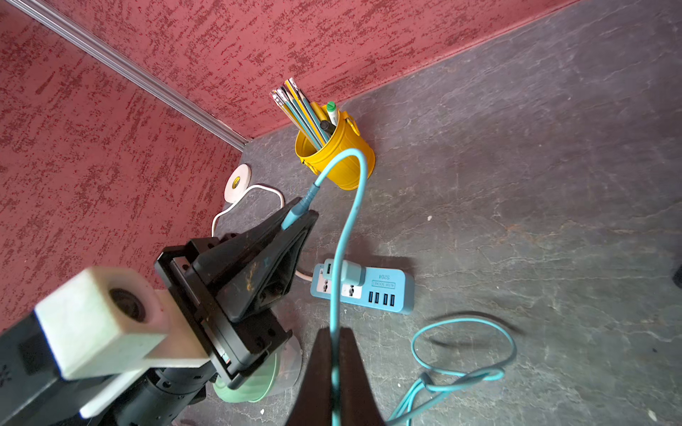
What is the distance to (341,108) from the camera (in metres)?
0.563

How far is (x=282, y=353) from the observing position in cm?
35.5

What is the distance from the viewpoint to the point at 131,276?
0.109 meters

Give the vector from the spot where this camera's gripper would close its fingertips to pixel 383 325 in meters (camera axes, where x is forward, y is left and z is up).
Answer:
(0.231, -0.063, -0.098)

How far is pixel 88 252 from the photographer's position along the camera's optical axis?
1.885 ft

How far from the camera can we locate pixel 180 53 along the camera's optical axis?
0.574 metres

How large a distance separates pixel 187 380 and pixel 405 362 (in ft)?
0.774

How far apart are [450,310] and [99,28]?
902mm

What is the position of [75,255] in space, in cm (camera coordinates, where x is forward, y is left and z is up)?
(55.8, 61.1, -10.3)

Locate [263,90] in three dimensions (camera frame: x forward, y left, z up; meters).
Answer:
(0.630, 0.195, 0.290)

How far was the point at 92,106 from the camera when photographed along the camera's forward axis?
1.948 feet

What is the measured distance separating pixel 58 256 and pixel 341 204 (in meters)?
0.651

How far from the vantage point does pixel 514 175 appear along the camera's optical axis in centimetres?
29.4

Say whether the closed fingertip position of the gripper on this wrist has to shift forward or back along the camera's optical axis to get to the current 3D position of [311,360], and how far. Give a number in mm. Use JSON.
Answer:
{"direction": "back", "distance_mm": 17}

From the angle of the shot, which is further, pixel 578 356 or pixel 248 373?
pixel 578 356

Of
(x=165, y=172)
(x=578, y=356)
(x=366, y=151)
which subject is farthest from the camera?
(x=165, y=172)

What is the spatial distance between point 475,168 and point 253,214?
0.521 m

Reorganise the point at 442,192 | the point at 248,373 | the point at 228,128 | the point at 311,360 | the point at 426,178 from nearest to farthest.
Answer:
1. the point at 311,360
2. the point at 248,373
3. the point at 442,192
4. the point at 426,178
5. the point at 228,128

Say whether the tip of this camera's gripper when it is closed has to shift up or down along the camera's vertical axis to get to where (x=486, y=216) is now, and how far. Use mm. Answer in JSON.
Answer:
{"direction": "up", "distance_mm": 42}

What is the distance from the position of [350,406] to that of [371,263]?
31.6 cm

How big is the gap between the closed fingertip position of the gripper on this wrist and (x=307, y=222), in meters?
0.084

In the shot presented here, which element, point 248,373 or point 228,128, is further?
point 228,128

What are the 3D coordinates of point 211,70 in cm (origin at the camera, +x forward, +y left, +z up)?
(60.5, 31.8, 32.6)

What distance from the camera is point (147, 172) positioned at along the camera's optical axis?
0.675m

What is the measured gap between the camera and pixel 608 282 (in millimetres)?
218

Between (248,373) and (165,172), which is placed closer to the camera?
(248,373)

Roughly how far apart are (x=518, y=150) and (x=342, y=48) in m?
0.360
